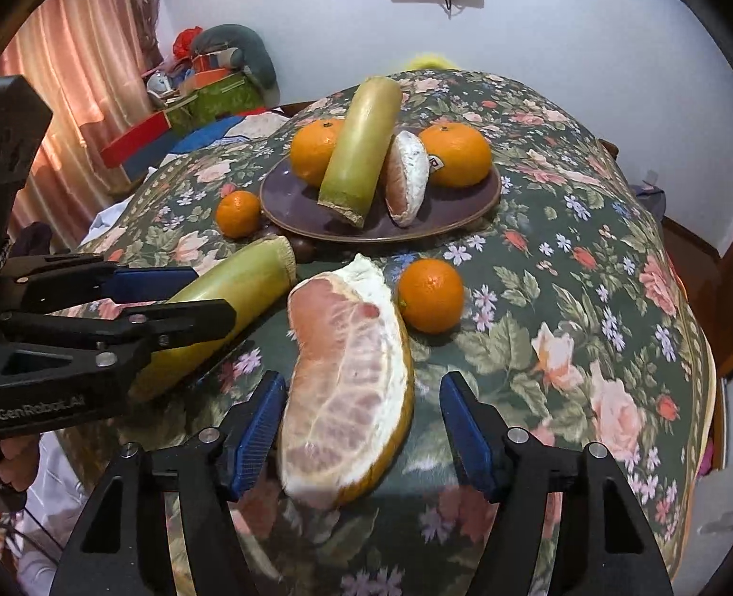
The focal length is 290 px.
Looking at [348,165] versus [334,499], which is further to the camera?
[348,165]

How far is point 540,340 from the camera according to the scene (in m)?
0.129

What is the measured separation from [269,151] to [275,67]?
4.979 feet

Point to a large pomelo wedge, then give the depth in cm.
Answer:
[351, 380], 10.4 cm

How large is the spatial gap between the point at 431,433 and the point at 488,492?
4.7 centimetres

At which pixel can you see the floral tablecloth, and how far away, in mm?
[584,276], 153 mm

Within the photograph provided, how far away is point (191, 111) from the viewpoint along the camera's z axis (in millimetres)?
1111

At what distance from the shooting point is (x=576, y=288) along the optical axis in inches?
5.77

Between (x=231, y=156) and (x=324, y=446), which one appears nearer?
(x=324, y=446)

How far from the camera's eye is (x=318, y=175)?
20.5 cm

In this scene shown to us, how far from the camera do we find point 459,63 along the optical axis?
38.51 inches

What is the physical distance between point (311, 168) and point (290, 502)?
20.7cm

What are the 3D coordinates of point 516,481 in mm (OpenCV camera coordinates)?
(37, 45, 55)

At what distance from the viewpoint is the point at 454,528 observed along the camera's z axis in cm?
8.0

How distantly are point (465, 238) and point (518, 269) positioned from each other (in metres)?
0.038

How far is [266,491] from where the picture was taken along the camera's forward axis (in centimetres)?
9.0

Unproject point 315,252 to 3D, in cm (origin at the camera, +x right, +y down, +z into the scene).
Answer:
(-3.2, -2.8, 17.9)

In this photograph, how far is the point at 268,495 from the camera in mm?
89

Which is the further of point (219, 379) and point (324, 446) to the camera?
point (219, 379)
